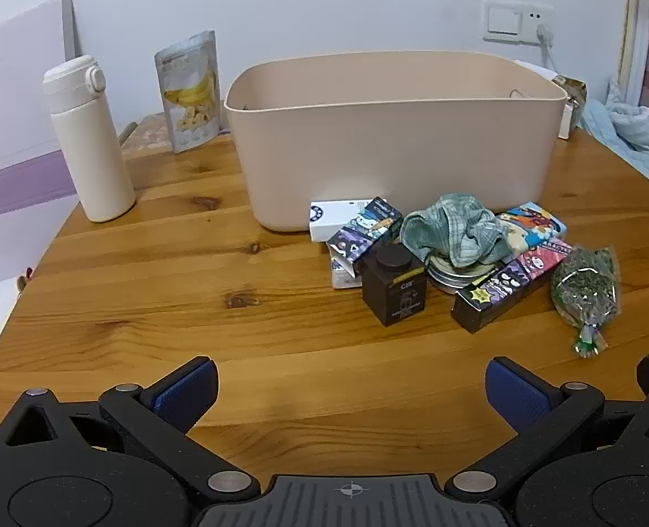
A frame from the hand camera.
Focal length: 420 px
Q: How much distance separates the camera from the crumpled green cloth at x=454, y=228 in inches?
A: approx. 10.4 inches
